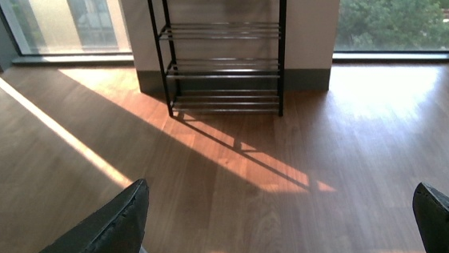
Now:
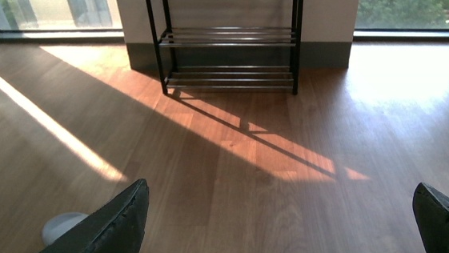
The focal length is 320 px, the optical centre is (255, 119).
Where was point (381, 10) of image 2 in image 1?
[378, 12]
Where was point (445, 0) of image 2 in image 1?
out of view
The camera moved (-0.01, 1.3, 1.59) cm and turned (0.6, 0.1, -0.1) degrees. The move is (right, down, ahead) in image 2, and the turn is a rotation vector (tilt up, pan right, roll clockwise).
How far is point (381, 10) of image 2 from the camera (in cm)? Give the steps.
Match in image 1: (378, 12)
Lens distortion: small
Corrected for the turn = (378, 12) rotated by (-0.6, -0.1, 0.1) degrees = (377, 16)
Disparity in y = 16 - 10 = 6 px, too small to triangulate
Estimated depth ≈ 161.3 cm
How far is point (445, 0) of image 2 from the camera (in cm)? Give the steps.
Match in image 1: out of view, so can't triangulate
Estimated depth ≈ 158.0 cm
